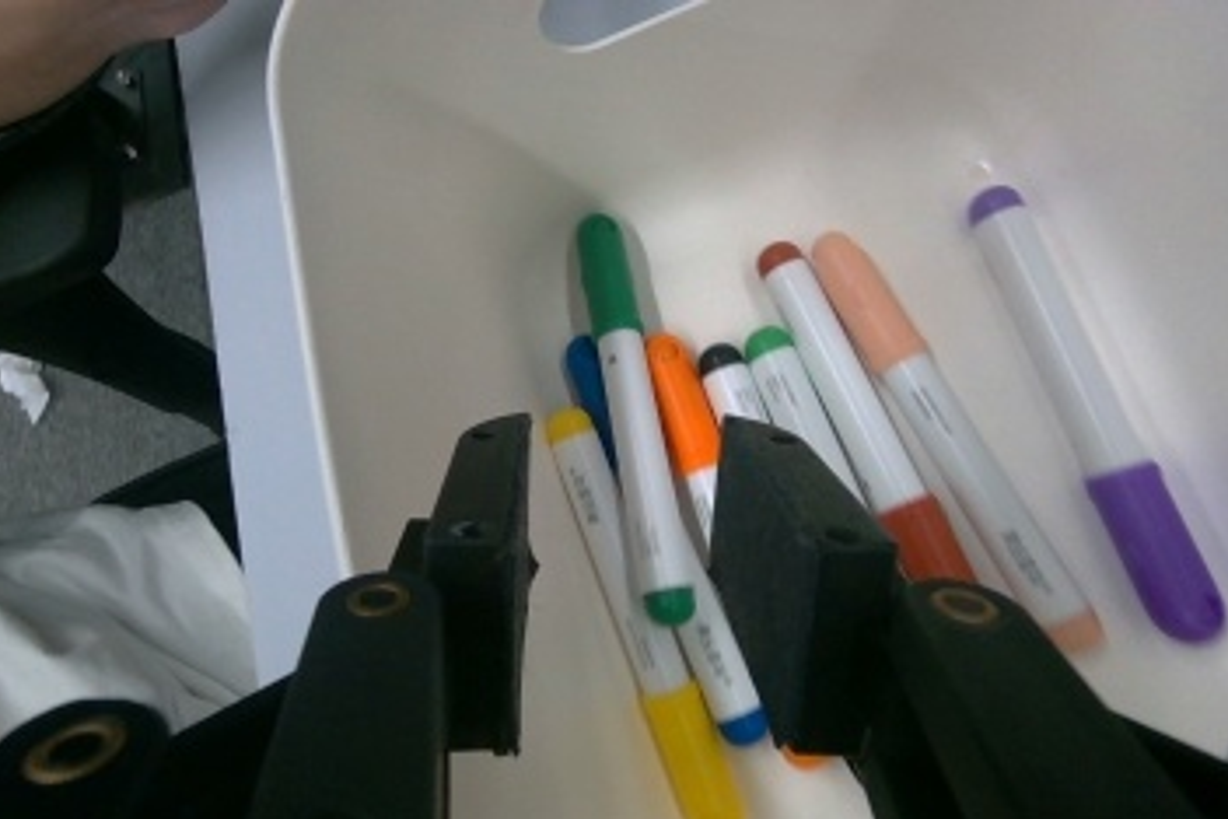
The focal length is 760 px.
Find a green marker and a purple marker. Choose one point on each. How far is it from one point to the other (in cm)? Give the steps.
Green marker: pixel (624, 404), depth: about 23.7 cm
Purple marker: pixel (1093, 449), depth: about 20.4 cm
Offset across the image: about 12.5 cm
Depth offset = 23.7 - 20.4 = 3.3 cm
Total distance = sqrt(offset across the image^2 + depth offset^2) = sqrt(12.5^2 + 3.3^2) = 12.9 cm
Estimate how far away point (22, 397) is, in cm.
120.3
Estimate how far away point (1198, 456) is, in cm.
20.1
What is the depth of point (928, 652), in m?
0.063
